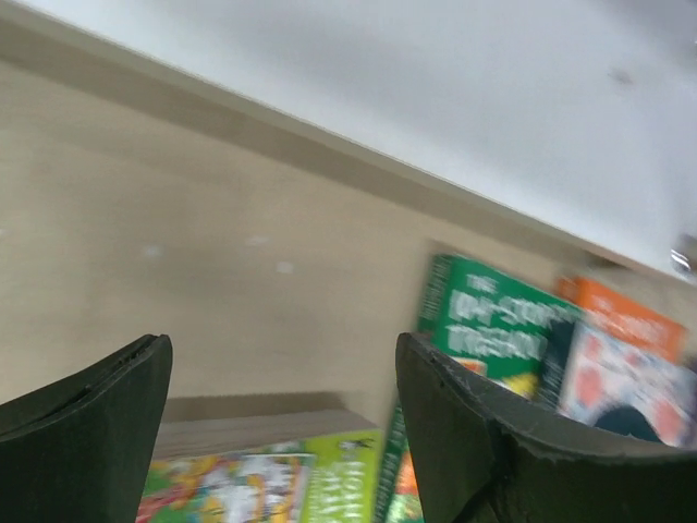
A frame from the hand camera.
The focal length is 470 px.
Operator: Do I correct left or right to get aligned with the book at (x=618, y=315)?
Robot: right
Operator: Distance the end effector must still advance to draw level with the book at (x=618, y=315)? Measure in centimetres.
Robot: ~13.4 centimetres
